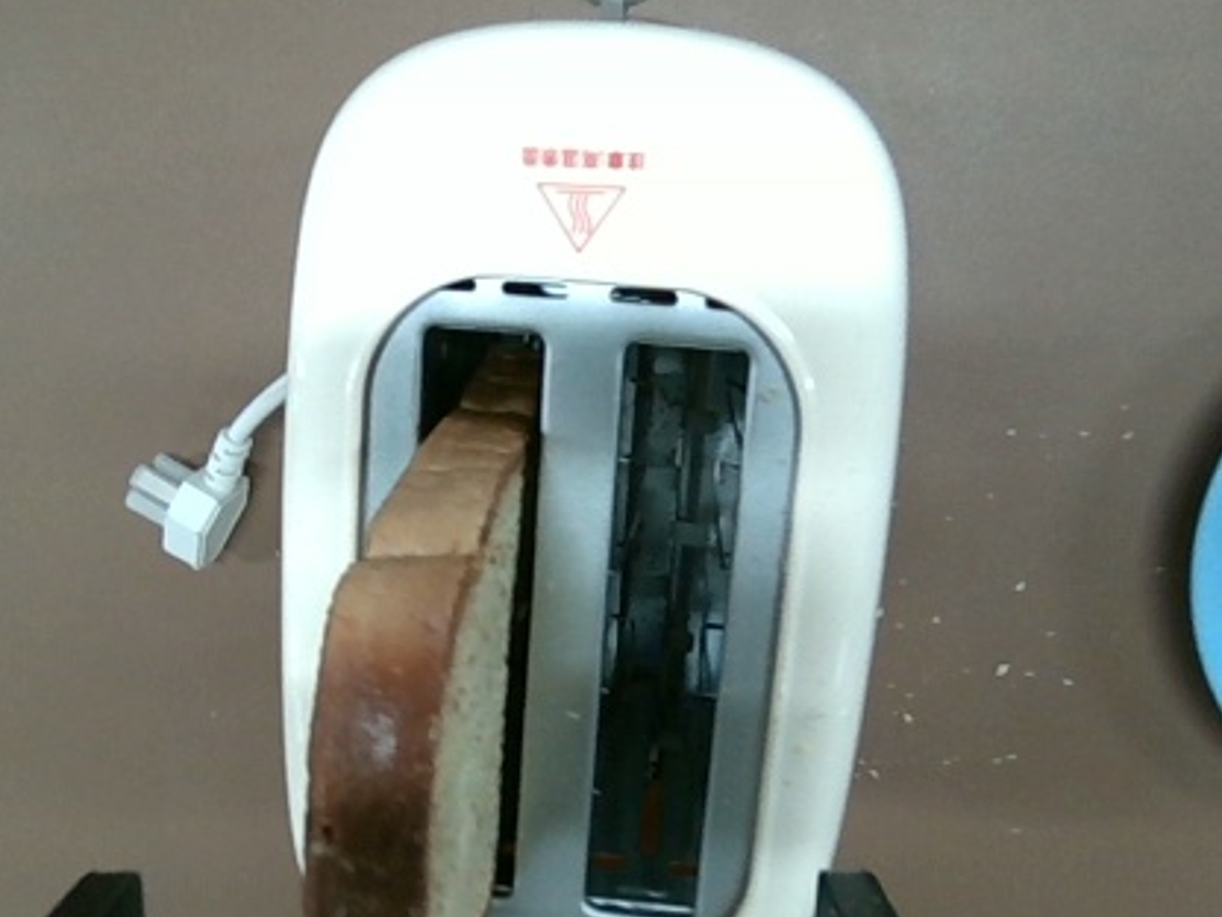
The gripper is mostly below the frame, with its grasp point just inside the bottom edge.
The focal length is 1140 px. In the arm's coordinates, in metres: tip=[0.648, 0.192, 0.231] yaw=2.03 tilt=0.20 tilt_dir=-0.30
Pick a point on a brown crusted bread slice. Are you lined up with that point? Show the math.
Brown crusted bread slice: at (415, 733)
Going straight down, the gripper lands at: (563, 663)
Offset right in the image ≈ -0.012 m
Offset up in the image ≈ 0.021 m (measured in the arm's xy plane; from this camera angle, the point appears below the landing spot)
Image right, in the arm's axes = (cos(yaw), sin(yaw)) = (cos(2.03), sin(2.03)) = (-0.443, 0.896)
Image up, in the arm's axes = (-sin(yaw), cos(yaw)) = (-0.896, -0.443)
Move = offset right · image right + offset up · image up = -0.012 · (-0.443, 0.896) + 0.021 · (-0.896, -0.443) = (-0.014, -0.020) m
New position = tip + move = (0.648, 0.192) + (-0.014, -0.020) = (0.634, 0.172) m
Length of the move = √((-0.014)² + (-0.020)²) = 0.024 m
Lined up (within 0.02 m)? 0.024 ≥ 0.02, so no
